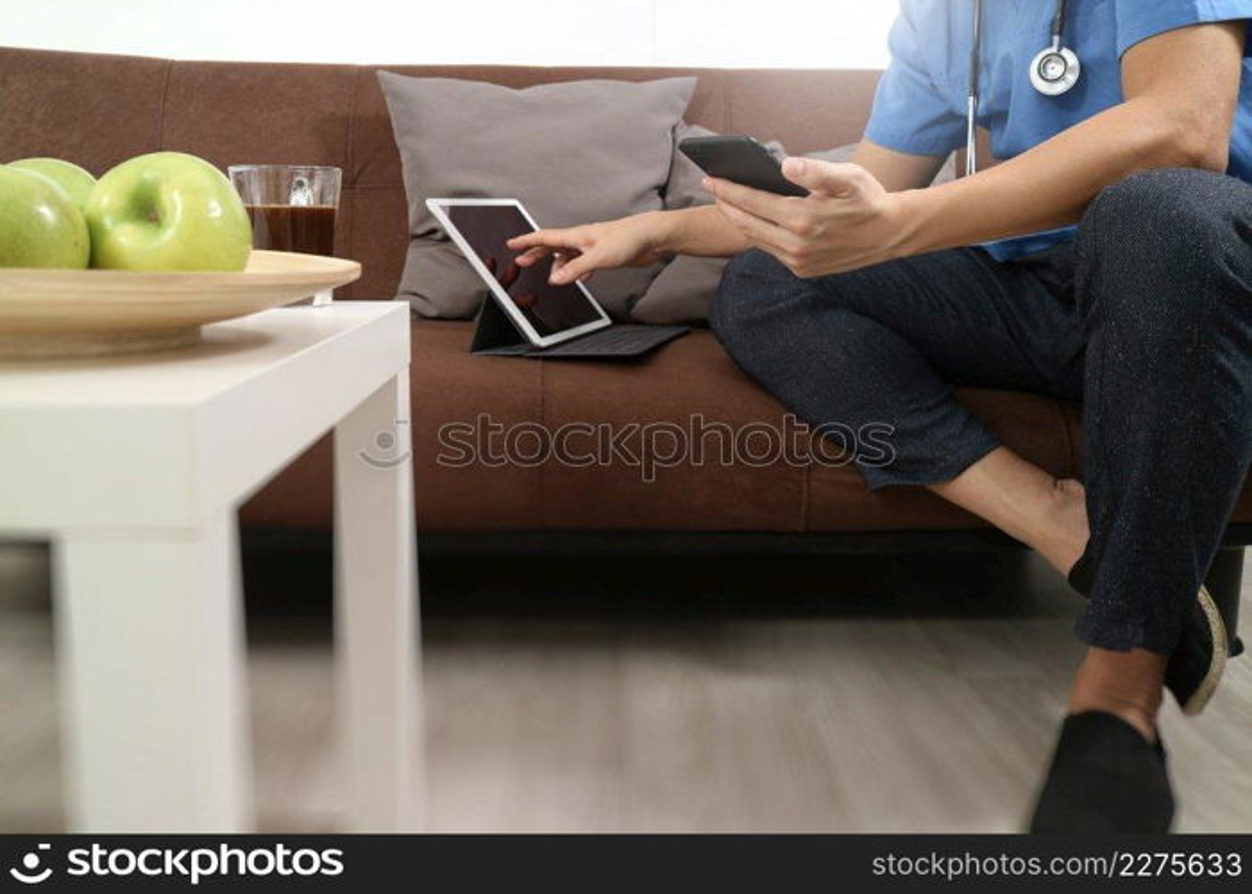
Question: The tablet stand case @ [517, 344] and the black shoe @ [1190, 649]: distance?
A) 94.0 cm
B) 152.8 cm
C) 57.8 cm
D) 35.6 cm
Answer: A

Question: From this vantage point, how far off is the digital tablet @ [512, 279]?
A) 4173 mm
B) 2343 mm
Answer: B

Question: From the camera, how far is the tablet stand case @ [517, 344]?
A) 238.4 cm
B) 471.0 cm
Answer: A

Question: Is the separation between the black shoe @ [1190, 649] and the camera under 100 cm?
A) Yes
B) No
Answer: B

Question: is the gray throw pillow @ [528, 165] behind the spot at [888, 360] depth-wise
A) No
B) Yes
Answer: B

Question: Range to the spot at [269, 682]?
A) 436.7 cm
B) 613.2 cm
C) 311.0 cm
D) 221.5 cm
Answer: D

